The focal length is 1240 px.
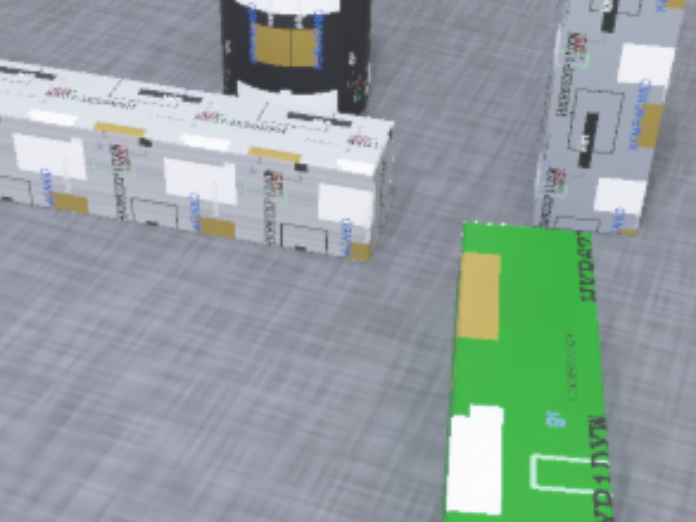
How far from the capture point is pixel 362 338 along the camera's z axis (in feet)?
1.48

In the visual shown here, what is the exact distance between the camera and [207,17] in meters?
0.65

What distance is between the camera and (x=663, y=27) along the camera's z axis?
449 millimetres

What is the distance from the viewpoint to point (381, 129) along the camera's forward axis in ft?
1.59

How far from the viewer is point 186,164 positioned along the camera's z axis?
47.9 cm

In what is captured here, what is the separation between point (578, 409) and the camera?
367 millimetres
